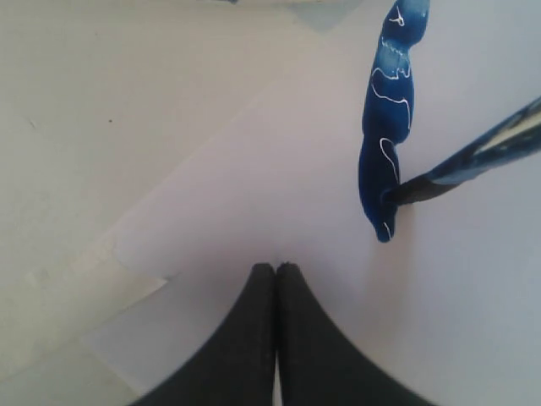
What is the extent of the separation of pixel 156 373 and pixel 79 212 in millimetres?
50

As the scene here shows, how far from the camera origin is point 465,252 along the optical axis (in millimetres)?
167

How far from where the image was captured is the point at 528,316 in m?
0.169

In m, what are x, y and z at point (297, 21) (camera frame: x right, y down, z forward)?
(0.011, -0.066, 0.170)

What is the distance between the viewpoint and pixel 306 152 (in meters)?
0.154

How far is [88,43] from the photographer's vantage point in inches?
5.37

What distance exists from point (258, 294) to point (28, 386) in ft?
0.210

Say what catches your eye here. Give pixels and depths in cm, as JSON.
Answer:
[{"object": "paper", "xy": [279, 161], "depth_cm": 14.9}]

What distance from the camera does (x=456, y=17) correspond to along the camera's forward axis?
0.203 meters

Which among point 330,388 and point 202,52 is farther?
point 202,52

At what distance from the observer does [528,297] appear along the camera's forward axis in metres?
0.172

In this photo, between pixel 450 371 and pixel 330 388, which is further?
pixel 450 371

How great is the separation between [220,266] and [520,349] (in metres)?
0.123

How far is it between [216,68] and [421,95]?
3.55 inches

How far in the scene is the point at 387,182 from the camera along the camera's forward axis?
16.2 cm

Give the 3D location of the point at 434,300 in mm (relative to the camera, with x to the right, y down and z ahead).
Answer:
(61, 43, 155)

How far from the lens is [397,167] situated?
165 millimetres

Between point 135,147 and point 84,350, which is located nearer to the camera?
point 84,350
